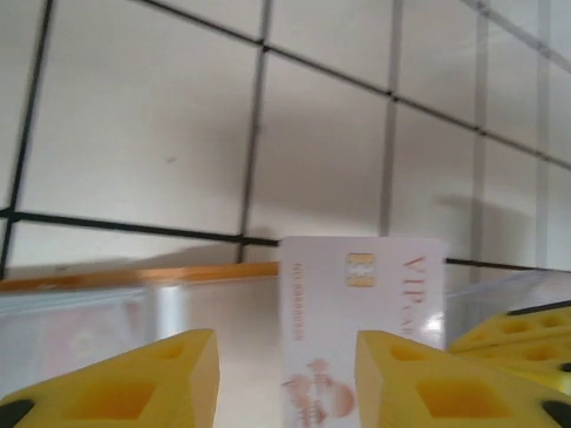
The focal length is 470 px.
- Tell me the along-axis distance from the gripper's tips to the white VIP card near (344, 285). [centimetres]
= 5.6
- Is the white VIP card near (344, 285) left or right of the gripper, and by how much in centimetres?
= right 2.0
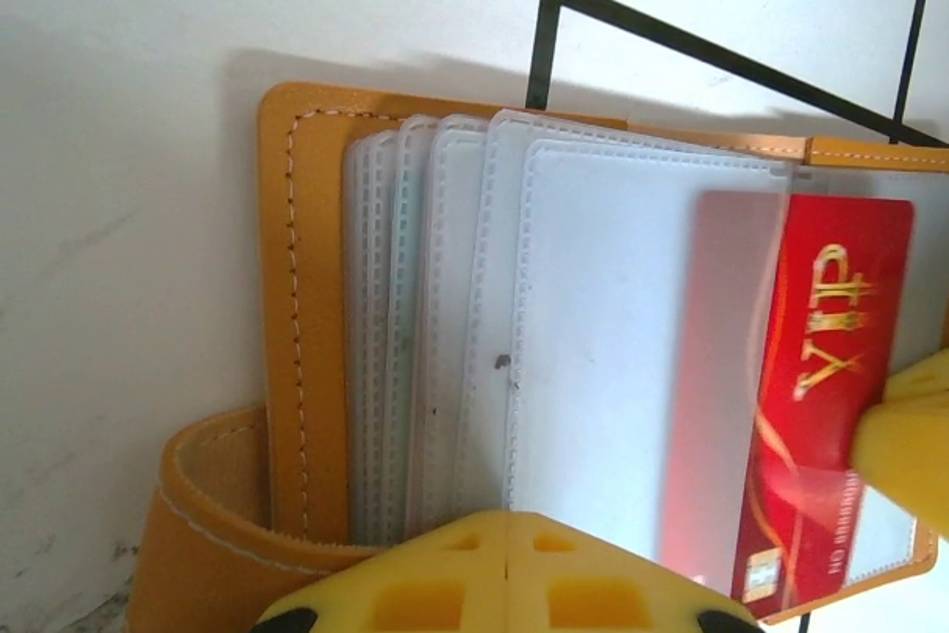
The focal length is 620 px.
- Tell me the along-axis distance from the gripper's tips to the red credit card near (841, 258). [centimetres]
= 4.2
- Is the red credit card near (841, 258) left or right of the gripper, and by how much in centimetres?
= right 6.4
